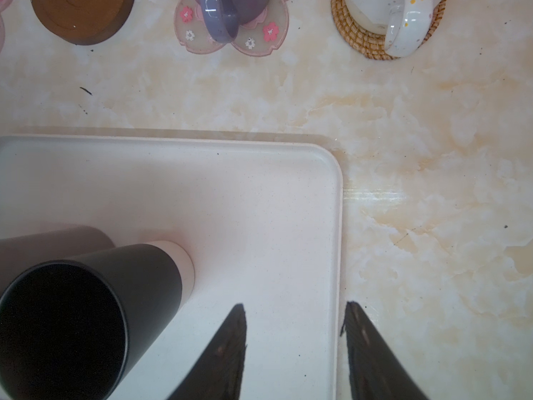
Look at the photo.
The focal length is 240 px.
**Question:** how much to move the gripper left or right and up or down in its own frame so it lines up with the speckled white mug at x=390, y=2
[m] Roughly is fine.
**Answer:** right 0.07 m, then up 0.12 m

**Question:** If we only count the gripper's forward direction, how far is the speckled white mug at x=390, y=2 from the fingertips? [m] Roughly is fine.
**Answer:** 0.15 m

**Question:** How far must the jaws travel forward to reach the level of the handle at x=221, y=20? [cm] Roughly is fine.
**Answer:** 15 cm

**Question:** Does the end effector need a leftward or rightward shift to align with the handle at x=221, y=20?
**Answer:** left

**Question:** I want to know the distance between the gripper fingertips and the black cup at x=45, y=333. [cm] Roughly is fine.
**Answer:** 19 cm

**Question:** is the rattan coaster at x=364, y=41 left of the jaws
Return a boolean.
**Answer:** false

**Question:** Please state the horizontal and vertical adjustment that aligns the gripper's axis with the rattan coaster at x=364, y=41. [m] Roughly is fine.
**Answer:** right 0.07 m, then up 0.10 m

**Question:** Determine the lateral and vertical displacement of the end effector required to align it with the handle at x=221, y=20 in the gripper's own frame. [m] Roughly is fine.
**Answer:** left 0.06 m, then up 0.11 m

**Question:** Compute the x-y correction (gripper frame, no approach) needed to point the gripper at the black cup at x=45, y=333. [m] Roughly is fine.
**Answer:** left 0.17 m, then down 0.07 m

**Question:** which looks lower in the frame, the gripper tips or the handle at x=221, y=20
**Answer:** the gripper tips

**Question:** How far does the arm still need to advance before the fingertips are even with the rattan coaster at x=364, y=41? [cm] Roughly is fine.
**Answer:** 20 cm

